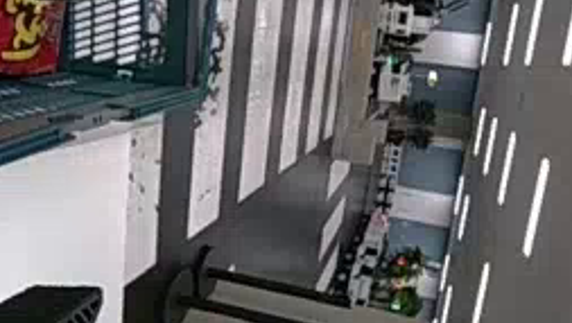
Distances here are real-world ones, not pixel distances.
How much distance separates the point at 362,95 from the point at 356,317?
4755mm

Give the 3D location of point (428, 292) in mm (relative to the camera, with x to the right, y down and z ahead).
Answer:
(3934, 3620, 13632)

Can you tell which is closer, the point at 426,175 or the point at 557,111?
the point at 557,111

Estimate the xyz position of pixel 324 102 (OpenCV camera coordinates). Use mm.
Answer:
(447, -685, 5673)

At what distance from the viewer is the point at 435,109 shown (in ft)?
45.06

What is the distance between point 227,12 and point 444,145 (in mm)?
12162

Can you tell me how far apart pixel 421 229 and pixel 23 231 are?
1446.1 centimetres

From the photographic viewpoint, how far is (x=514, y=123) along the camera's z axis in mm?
8324

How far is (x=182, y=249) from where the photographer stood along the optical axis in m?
2.64

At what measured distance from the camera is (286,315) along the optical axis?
3018mm

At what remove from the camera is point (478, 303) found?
872.6 centimetres

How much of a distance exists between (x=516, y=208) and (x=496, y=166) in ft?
7.40

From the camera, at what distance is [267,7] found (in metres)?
3.26

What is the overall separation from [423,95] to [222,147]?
1175.5cm

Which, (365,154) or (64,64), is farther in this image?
(365,154)

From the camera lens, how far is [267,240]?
4.31 metres

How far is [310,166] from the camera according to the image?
5546 mm

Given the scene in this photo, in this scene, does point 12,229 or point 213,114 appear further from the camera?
point 213,114

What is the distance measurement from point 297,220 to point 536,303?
2840 millimetres

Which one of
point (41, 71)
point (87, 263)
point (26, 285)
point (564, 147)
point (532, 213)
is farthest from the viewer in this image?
point (532, 213)

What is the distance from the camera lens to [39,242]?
515 mm

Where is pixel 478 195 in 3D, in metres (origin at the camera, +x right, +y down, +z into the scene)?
(4.222, 0.743, 10.756)

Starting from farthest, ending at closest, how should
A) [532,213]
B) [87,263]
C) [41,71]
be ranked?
[532,213] → [87,263] → [41,71]
